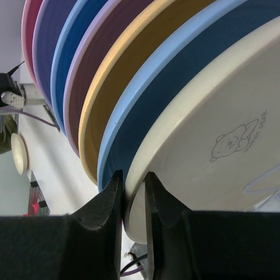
**Check: pixel (149, 73) nearer than 6.7in to camera? (yes/no)**
yes

**Checking: how far is the light blue plate at (180, 76) from pixel (55, 97) (inches)? Number only.**
3.6

**quick q: pixel (55, 97) farther from cam than pixel (146, 101)? (yes/no)**
yes

